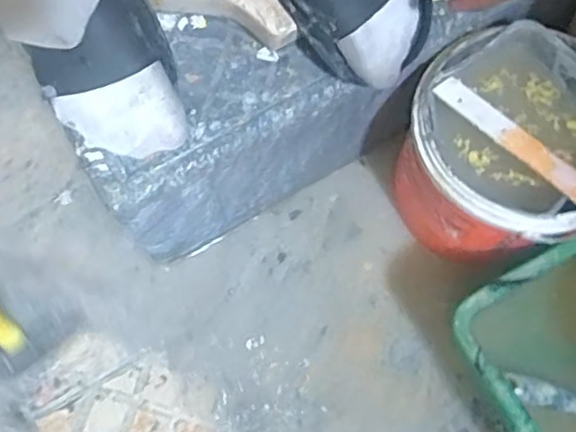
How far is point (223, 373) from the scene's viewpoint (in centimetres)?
65.1

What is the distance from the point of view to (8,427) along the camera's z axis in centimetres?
62.9

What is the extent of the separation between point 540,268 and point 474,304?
0.069m

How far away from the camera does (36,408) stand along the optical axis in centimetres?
64.1

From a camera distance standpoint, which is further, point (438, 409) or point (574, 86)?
point (438, 409)

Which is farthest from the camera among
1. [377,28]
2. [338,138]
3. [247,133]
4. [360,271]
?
[360,271]

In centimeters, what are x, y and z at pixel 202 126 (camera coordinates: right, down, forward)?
(-7.2, -7.5, 51.3)

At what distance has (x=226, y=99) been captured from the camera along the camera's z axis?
0.521m

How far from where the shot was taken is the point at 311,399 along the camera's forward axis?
2.130ft

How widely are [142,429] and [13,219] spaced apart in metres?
0.272

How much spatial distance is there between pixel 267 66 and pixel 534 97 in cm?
24.0

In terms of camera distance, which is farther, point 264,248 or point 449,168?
point 264,248

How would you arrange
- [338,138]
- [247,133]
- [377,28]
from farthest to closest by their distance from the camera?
[338,138], [247,133], [377,28]

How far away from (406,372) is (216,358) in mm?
197

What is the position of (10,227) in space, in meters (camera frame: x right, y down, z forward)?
(-0.311, 0.013, 0.689)

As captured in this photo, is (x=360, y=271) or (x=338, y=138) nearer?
(x=338, y=138)

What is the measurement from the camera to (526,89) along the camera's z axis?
55.8 centimetres

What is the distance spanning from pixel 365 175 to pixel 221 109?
25.5 cm

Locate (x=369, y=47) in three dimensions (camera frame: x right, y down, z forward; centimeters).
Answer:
(6.2, -12.8, 46.7)

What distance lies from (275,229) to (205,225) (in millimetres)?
99

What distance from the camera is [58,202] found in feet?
2.304

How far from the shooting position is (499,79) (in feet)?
1.836

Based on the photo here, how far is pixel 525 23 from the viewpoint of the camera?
55.3 cm
